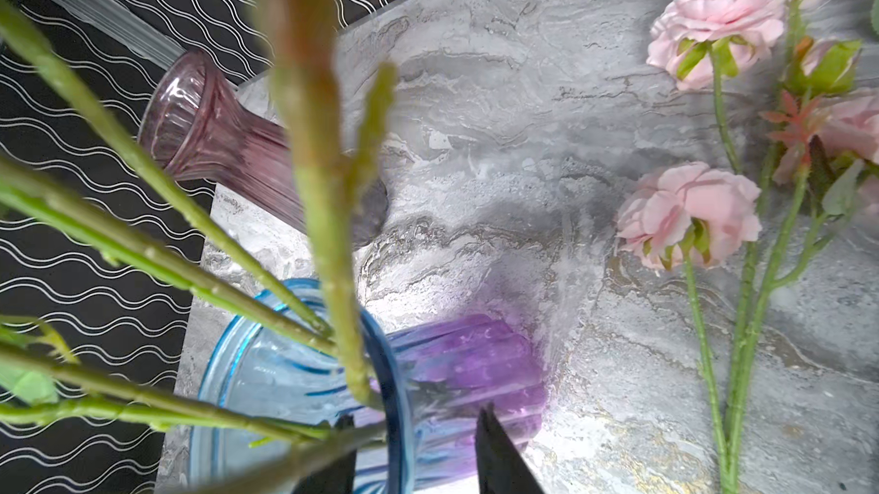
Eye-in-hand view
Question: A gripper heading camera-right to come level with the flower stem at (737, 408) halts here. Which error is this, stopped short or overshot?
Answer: Stopped short

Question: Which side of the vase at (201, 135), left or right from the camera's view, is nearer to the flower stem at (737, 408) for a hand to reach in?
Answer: Right

